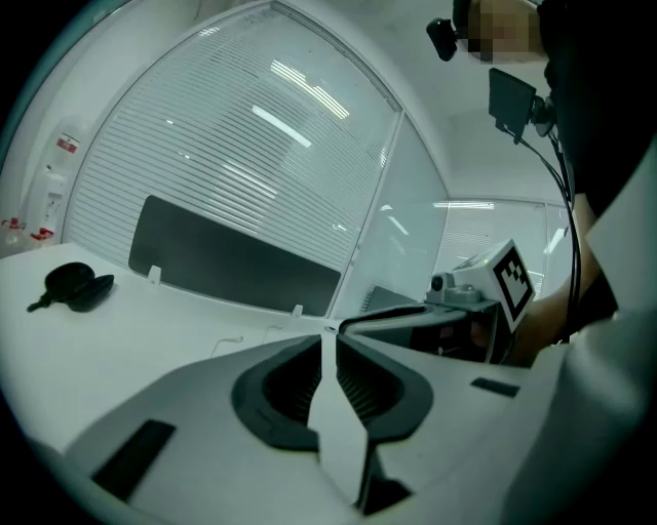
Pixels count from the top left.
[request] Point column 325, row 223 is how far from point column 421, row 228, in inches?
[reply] About 39.5 inches.
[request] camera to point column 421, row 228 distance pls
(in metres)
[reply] About 1.237 metres.
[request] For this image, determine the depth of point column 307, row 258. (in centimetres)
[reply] About 60.9 centimetres.
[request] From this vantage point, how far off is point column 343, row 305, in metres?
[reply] About 0.819 metres.
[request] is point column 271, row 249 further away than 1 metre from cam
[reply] No.
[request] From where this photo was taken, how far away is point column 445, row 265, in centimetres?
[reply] About 154.7 centimetres.
